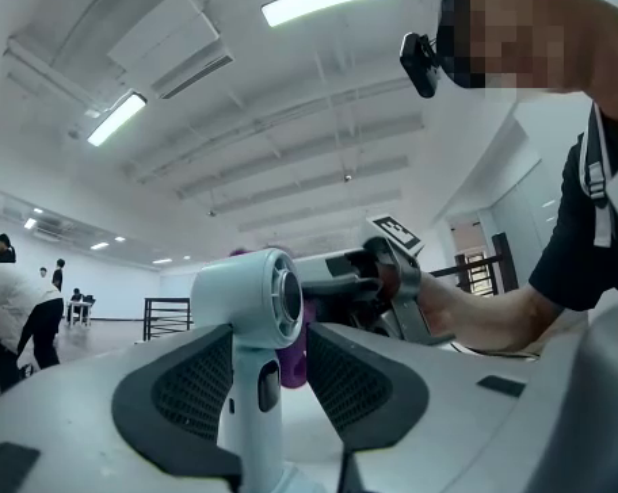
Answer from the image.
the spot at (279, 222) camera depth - 567cm.
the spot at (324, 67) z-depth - 203cm.
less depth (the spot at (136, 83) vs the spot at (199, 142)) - The spot at (136, 83).
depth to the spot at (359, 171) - 429cm.
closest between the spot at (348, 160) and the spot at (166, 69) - The spot at (166, 69).
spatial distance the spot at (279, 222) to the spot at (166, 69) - 468cm.
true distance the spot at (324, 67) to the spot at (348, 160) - 209cm.
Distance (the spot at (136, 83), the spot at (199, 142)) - 155cm.
